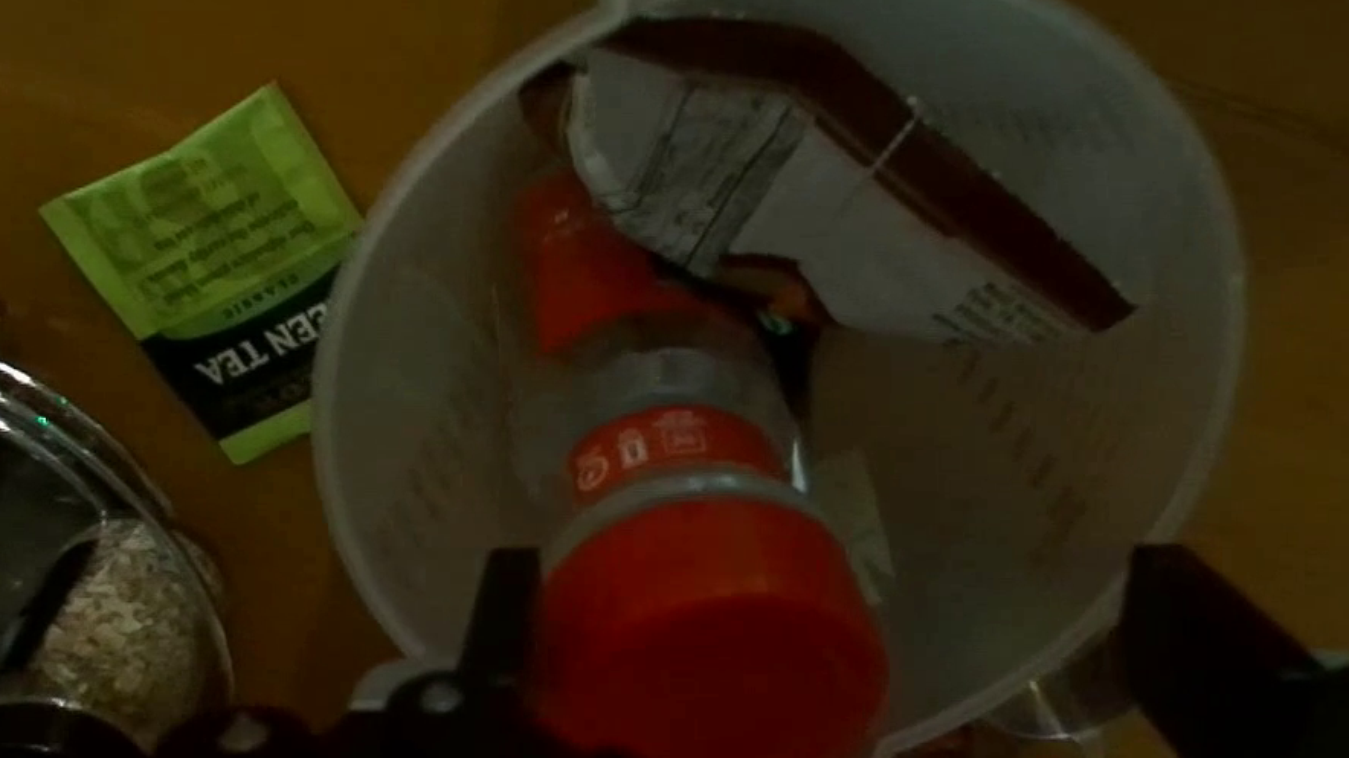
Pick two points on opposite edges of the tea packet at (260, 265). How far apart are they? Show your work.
Actual size ≈ 6.6 cm
Opposite edges: (138, 342), (354, 207)
Size in the image = √((354 − 138)² + (342 − 207)²) = 255 px
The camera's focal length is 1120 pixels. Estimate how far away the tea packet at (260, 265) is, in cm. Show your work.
Depth = focal length × actual size / size in the image = 1120 × 6.6 / 255 = 29.0 cm
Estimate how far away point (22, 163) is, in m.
0.263
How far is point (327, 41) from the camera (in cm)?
25.3
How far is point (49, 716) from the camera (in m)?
0.222
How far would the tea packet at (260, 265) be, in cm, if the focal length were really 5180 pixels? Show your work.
Depth = focal length × actual size / size in the image = 5180 × 6.6 / 255 = 134.1 cm
